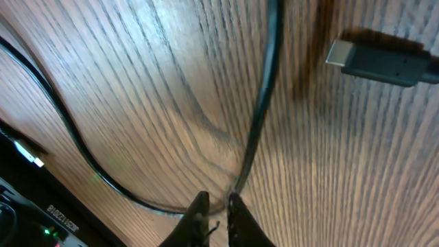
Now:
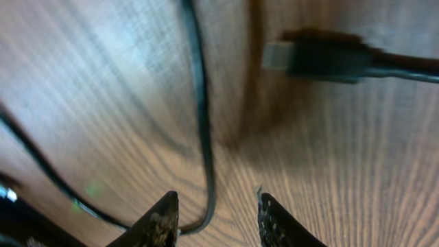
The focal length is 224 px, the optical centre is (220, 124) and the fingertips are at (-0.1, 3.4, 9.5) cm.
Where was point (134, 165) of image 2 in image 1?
[166, 145]
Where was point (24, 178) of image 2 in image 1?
[52, 146]
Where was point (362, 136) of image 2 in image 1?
[399, 137]
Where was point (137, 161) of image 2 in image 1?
[170, 142]
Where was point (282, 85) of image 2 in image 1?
[333, 81]
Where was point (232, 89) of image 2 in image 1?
[285, 80]
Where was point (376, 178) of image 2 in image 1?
[403, 178]
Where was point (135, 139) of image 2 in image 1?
[174, 120]
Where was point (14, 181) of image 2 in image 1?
[41, 148]
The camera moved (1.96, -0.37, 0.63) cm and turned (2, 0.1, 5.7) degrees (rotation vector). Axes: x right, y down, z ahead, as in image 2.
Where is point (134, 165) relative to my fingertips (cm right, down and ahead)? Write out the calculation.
Match in image 1: (166, 145)
Lens distortion: small
Without the rotation = (166, 145) rotated by (-2, -0.1, -5.7) degrees = (168, 158)
Shift in x = 168 − 134 = 34 px
Pixels from centre = 168 − 220 = -52 px
Depth = (focal length × move right − pixels from centre × move ahead) / shift = (224 × 1.96 − (-52) × 0.63) / 34 = (439.04 − (-32.76)) / 34 = 471.8 / 34 = 13.9 cm
Right of the camera = (x − centre x) × depth / focal length = (134 − 220) × 13.9 / 224 = -5.3 cm
Down from the camera = (y − centre y) × depth / focal length = (165 − 124) × 13.9 / 224 = 2.5 cm
Offset = (right, down, depth) − fingertips = (-5.3, 2.5, 13.9) − (-0.1, 3.4, 9.5) = (-5.2, -0.9, 4.4) cm
Between the fingers? no
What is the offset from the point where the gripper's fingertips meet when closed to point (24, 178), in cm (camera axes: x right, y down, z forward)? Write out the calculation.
Match in image 1: (52, 146)
Lens distortion: small
Without the rotation = (52, 146) rotated by (-2, -0.1, -5.7) degrees = (54, 171)
Shift in x = 54 − 24 = 30 px
Pixels from centre = 54 − 220 = -166 px
Depth = (focal length × move right − pixels from centre × move ahead) / shift = (224 × 1.96 − (-166) × 0.63) / 30 = (439.04 − (-104.58)) / 30 = 543.62 / 30 = 18.1 cm
Right of the camera ≈ -16.1 cm
Down from the camera ≈ 4.4 cm
Offset = (right, down, depth) − fingertips = (-16.1, 4.4, 18.1) − (-0.1, 3.4, 9.5) = (-16.0, 1.0, 8.6) cm
Between the fingers? no
